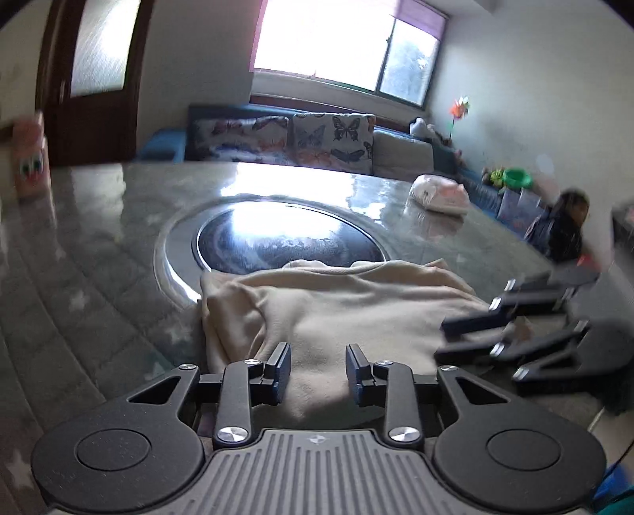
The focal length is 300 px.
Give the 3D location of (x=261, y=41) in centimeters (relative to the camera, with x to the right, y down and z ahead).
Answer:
(-50.3, -207.6, 192.4)

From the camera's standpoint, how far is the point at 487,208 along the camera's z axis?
2086 millimetres

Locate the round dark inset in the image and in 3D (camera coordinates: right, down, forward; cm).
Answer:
(285, 242), at (-4.0, -4.3, 35.0)

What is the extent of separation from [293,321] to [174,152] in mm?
1203

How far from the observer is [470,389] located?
81mm

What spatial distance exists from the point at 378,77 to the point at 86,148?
2.762m

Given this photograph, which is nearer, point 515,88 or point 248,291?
point 248,291

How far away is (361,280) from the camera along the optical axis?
278 millimetres

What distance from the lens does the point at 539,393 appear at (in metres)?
0.126

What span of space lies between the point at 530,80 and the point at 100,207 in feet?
9.589

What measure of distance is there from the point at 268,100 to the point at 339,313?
7.066ft

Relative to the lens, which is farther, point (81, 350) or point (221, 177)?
point (221, 177)

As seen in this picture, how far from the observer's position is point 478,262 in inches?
16.65

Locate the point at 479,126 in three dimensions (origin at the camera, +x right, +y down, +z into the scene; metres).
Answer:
(1.515, -1.438, 2.212)

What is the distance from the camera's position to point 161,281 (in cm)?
23.9

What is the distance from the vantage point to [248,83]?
5.317 ft

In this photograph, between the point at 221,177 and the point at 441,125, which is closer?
the point at 221,177

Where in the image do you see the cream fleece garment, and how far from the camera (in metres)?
(337, 313), 0.226 metres

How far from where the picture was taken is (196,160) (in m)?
1.462
